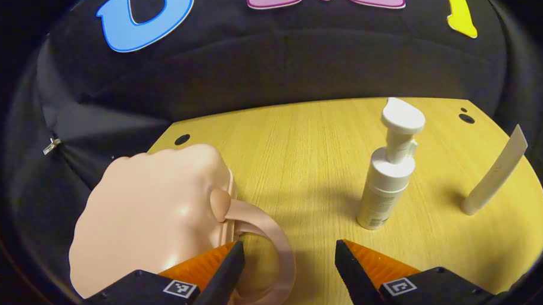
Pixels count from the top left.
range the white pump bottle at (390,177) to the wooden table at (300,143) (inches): 10.4
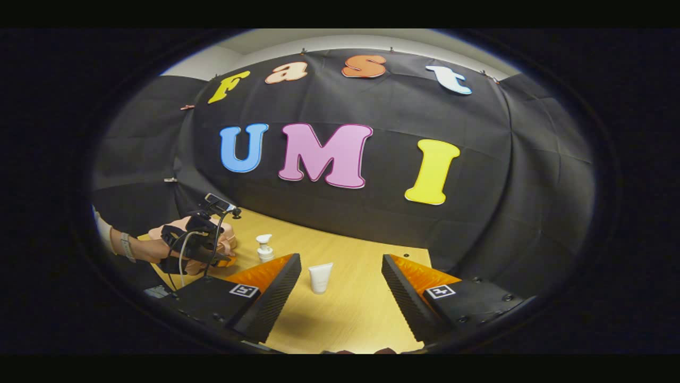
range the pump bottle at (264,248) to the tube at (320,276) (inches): 7.2
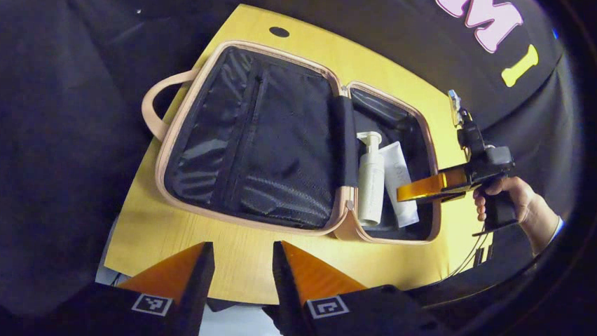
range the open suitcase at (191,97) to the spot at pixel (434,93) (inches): 33.6
